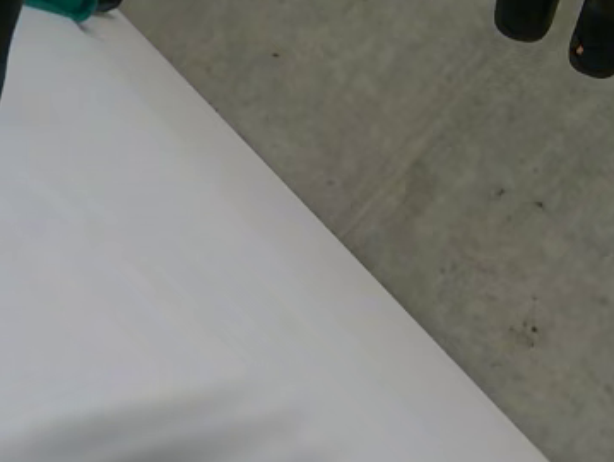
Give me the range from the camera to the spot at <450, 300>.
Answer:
672 mm
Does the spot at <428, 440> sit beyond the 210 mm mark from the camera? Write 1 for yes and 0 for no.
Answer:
1
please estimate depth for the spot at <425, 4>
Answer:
705 mm
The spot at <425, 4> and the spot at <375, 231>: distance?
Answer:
246 mm
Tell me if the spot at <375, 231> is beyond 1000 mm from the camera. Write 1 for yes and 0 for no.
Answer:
0
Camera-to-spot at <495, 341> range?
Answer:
647 mm
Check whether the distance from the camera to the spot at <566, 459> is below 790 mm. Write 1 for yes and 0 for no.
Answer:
1
